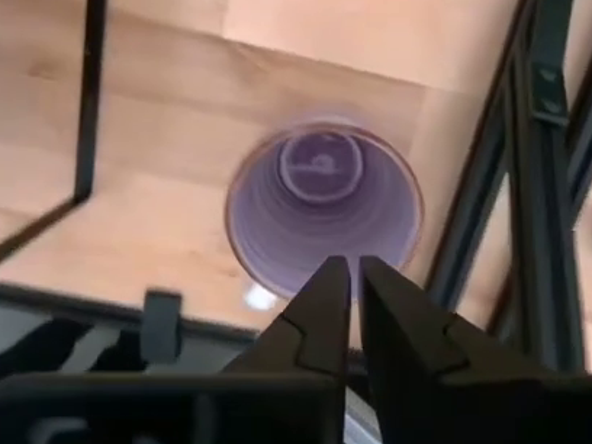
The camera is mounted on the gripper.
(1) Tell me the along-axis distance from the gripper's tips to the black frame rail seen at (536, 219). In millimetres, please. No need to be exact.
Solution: 93 mm or so.
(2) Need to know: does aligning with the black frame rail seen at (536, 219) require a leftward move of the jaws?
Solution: No
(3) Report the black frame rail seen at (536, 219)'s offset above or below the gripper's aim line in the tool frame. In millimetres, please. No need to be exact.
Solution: Go 28 mm down.
